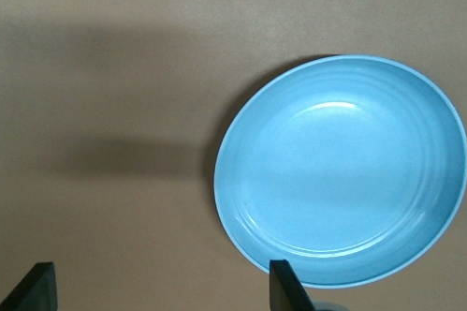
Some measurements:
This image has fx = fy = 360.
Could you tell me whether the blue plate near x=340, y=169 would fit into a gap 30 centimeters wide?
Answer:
Yes
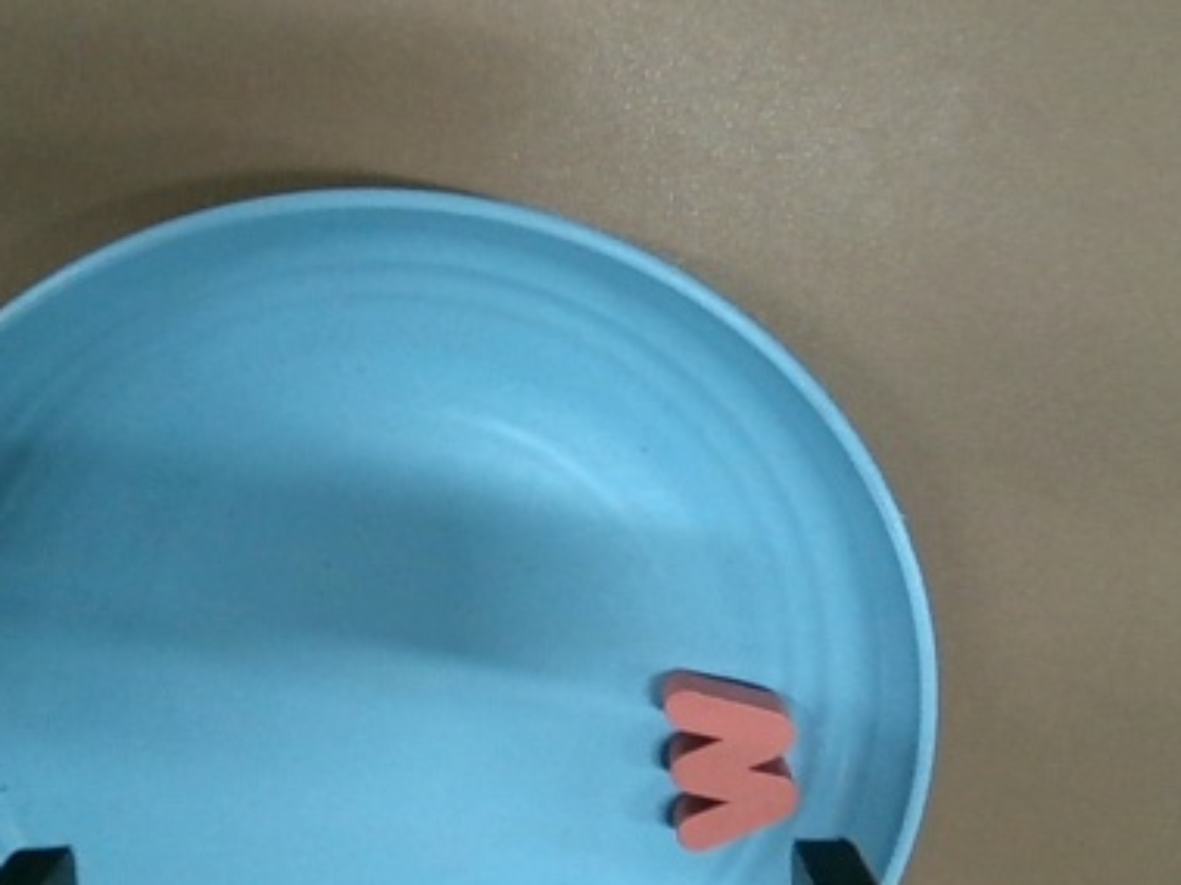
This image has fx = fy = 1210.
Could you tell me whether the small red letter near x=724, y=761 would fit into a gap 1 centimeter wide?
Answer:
No
